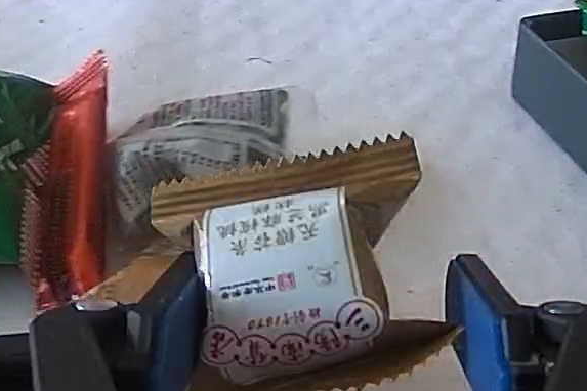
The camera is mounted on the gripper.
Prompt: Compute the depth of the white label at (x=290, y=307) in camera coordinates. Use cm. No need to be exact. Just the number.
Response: 12

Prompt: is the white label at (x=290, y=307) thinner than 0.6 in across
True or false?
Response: False.

